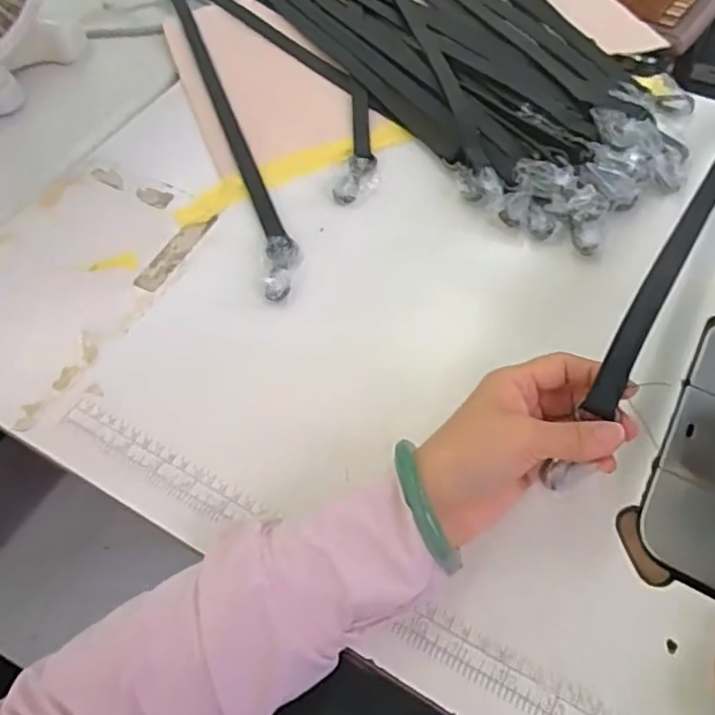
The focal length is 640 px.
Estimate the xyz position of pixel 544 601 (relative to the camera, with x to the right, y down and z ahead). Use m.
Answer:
(0.101, 0.130, 0.346)

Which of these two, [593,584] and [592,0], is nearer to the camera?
[593,584]

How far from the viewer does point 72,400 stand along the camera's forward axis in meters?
0.434

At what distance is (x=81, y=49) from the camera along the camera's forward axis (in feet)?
2.159

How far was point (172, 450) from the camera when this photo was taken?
41.0cm

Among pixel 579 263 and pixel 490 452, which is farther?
pixel 579 263

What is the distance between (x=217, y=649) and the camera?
1.003 feet

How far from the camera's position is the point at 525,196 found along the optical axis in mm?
458

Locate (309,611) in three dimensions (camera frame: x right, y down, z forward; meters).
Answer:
(-0.021, 0.116, 0.305)

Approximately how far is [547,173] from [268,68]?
294 millimetres

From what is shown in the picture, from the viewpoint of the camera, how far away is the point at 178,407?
0.424 meters

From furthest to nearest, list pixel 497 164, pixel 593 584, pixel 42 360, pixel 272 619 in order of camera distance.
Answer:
pixel 497 164, pixel 42 360, pixel 593 584, pixel 272 619

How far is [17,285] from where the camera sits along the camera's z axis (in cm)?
47.9

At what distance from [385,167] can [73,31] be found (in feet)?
1.205

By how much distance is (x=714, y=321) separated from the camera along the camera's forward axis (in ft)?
1.369

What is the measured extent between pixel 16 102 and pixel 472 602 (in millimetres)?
593

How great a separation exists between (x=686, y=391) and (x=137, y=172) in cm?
45.7

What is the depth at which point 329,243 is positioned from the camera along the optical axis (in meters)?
0.481

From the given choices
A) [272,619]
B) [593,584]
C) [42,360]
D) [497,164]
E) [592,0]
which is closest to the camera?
[272,619]

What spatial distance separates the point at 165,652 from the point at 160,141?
1.385 ft

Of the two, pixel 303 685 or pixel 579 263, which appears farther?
pixel 579 263

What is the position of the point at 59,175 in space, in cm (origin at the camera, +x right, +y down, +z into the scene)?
(-24.5, -15.2, 54.4)

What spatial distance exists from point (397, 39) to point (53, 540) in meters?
0.573
